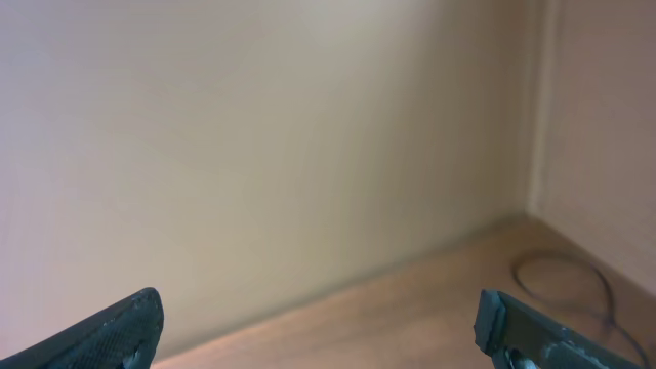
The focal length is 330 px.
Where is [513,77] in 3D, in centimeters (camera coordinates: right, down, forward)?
(33.8, -19.1, 59.3)

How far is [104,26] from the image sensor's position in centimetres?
40.7

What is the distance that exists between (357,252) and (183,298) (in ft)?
1.15

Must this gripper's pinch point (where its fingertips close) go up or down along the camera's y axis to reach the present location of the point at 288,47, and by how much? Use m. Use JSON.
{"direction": "up", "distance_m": 0.230}

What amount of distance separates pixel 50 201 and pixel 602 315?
0.87m

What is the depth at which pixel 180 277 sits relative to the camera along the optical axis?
609 mm

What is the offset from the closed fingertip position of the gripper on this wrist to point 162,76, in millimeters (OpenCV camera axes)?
(-221, -181, 356)

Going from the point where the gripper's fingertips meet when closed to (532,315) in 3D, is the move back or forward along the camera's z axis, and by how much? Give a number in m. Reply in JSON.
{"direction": "back", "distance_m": 0.020}

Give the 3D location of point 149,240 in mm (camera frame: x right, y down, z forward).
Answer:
(-297, 96, 560)

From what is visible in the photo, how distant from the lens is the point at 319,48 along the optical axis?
487 millimetres

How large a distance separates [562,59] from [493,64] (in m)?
0.10

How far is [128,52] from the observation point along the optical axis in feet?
1.40

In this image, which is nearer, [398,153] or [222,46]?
[222,46]

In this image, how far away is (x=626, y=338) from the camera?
49.2 centimetres

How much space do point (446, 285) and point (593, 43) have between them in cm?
46.8

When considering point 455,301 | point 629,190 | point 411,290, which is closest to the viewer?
point 629,190

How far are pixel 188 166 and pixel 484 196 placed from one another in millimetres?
589

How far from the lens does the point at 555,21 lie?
0.54 metres

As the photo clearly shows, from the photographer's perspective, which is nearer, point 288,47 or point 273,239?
point 288,47

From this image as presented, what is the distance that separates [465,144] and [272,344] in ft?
1.76

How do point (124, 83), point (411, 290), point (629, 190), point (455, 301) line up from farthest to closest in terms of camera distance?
point (411, 290)
point (455, 301)
point (629, 190)
point (124, 83)

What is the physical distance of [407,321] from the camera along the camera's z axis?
1.992 feet

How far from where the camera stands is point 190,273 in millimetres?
611

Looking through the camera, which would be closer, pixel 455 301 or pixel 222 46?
pixel 222 46

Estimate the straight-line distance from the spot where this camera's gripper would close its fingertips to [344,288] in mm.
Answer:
644

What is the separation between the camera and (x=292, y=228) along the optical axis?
62.4 cm

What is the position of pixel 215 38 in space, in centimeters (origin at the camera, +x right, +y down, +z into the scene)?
(-14.7, -19.6, 44.6)
